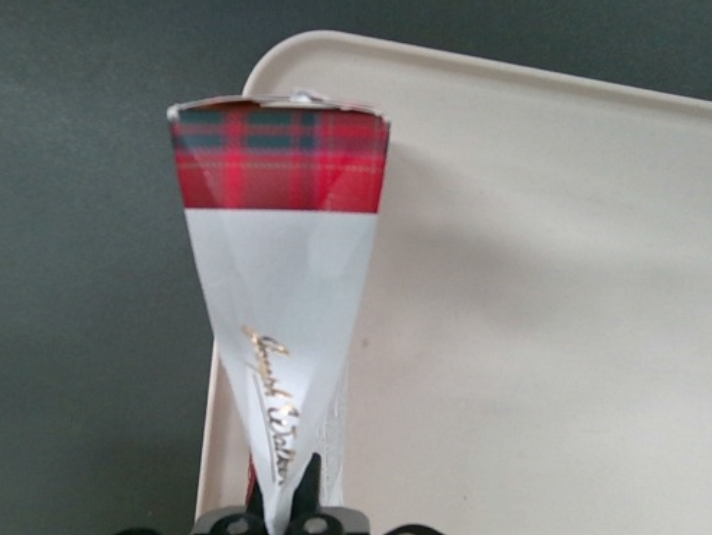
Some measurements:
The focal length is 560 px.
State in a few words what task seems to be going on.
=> Picking up or placing packaging
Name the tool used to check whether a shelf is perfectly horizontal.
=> A spirit level
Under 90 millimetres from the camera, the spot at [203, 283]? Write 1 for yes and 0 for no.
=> 0
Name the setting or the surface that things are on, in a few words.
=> A plain, dark grey-green surface
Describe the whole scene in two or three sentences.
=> A gripper at the bottom edge holds a white piece of packaging with a red tartan band across its wide end and gold script lettering along it. Behind it is a cream tray with rounded corners, resting on a dark grey-green surface. The visible part of the tray looks empty apart from a few tiny specks.
